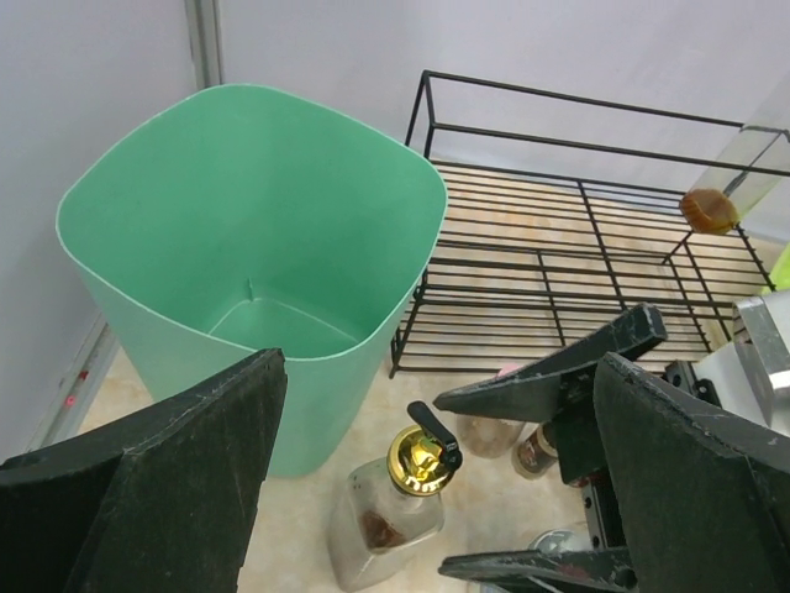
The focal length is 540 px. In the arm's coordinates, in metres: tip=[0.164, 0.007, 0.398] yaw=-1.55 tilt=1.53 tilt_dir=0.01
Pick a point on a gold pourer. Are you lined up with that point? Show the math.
Gold pourer: at (424, 460)
Where the gripper would land if lowered vertically: (328, 591)
Gap right in the picture ≈ 0.023 m
Gap up in the picture ≈ 0.020 m
Picture right, in the arm's axes = (cos(yaw), sin(yaw)) = (cos(-1.55), sin(-1.55)) = (0.021, -1.000)
Picture up, in the arm's axes = (-sin(yaw), cos(yaw)) = (1.000, 0.021)
Move = gap right × picture right + gap up × picture up = 0.023 × (0.021, -1.000) + 0.020 × (1.000, 0.021) = (0.020, -0.023) m
New position = tip + move = (0.164, 0.007) + (0.020, -0.023) = (0.184, -0.016) m
Length of the move = √(0.020² + (-0.023)²) = 0.030 m
Lined up (within 0.02 m)? 0.030 ≥ 0.02, so no
